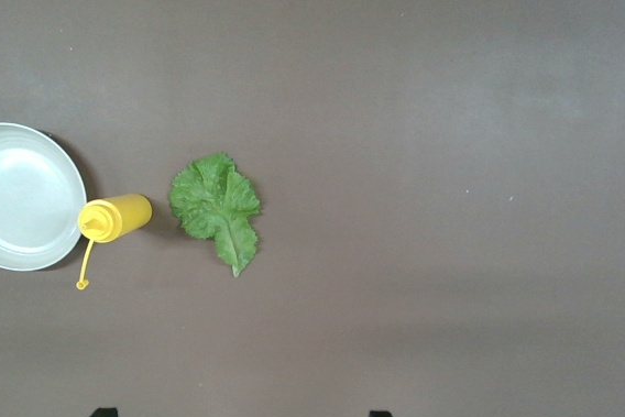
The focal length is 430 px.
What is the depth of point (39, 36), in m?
0.549
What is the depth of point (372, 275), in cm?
62.5
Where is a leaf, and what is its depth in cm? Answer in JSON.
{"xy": [212, 198], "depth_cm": 58.2}
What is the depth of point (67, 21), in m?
0.545
